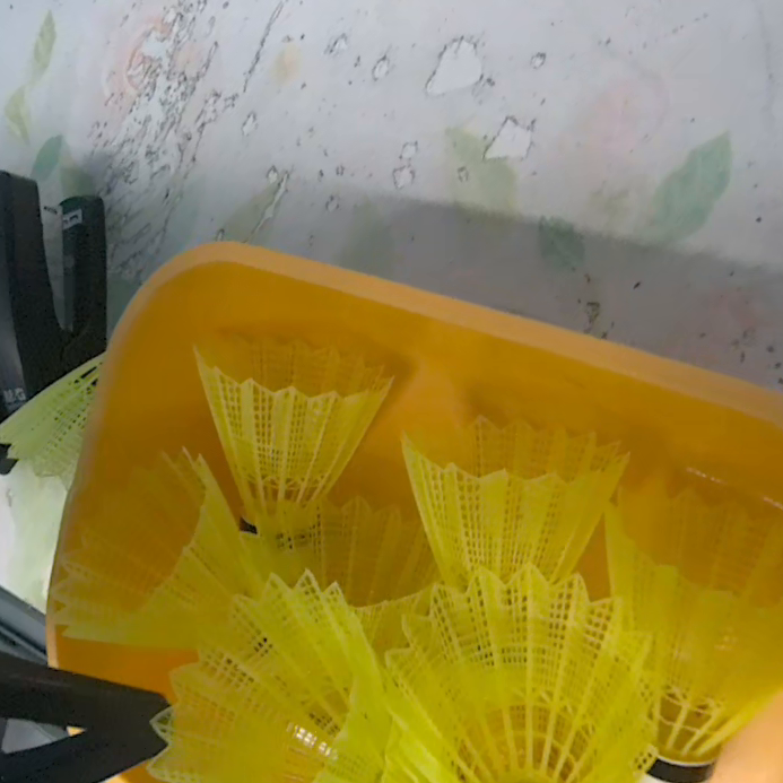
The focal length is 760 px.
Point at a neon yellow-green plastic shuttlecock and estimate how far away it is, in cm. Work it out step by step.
Pixel: (514, 488)
Opposite edges: (419, 504), (610, 495)
Size in the image = √((610 − 419)² + (504 − 495)²) = 191 px
Physical size ≈ 5.1 cm
Depth = focal length × physical size ÷ size in the image = 760 × 5.1 ÷ 191 = 20.3 cm
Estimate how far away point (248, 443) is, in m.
0.242
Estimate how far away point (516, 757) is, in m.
0.184
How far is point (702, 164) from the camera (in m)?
0.228
